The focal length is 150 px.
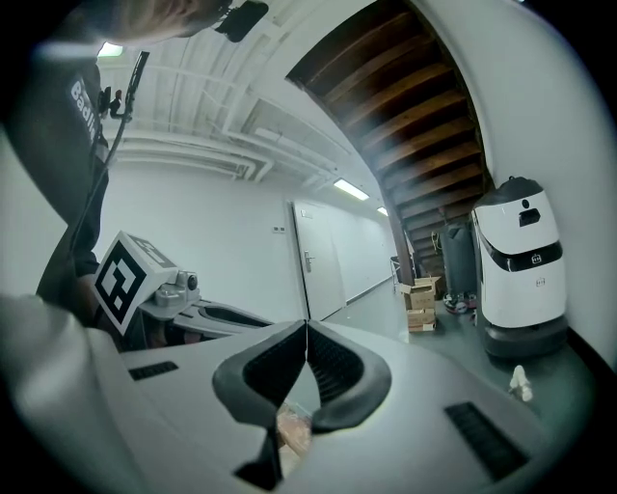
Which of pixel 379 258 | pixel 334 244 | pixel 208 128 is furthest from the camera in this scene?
pixel 379 258

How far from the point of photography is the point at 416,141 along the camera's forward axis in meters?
1.044

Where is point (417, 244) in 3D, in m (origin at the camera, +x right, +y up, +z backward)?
(1.804, 0.067, -2.132)

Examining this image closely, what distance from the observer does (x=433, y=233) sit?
1.584m

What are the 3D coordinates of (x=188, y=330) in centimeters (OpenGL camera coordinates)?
(-10.4, -7.0, -9.4)

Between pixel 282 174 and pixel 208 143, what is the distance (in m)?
1.284

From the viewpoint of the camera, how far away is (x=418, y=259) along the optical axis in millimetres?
2367

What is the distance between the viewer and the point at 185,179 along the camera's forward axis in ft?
4.166

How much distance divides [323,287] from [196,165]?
2403mm

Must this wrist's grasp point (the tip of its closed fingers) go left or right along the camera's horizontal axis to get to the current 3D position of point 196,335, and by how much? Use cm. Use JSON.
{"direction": "left", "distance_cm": 9.0}

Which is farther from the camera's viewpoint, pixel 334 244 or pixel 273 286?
pixel 334 244

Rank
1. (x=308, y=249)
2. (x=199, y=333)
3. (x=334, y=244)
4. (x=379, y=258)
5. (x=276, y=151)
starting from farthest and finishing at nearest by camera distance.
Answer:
(x=379, y=258) > (x=334, y=244) > (x=308, y=249) > (x=276, y=151) > (x=199, y=333)

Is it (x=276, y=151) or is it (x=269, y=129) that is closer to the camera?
(x=269, y=129)

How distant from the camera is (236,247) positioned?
1571 mm

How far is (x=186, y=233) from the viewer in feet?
4.038

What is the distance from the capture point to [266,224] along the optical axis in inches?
74.35

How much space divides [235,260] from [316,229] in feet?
4.616

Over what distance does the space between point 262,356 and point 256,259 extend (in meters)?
1.757

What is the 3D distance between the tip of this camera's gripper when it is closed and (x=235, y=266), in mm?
1639

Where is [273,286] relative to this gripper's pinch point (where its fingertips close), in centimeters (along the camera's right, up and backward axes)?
(-45.2, -41.7, -167.2)

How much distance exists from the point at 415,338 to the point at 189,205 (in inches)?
102.92

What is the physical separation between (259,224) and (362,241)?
2.541m

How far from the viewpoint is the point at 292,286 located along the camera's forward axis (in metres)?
1.965

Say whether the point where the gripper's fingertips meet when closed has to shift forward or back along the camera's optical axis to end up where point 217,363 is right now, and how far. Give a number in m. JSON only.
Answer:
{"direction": "back", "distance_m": 0.042}

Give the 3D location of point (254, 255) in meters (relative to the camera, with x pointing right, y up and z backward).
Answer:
(-0.671, -0.079, -1.696)

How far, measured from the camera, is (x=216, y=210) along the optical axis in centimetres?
147.7
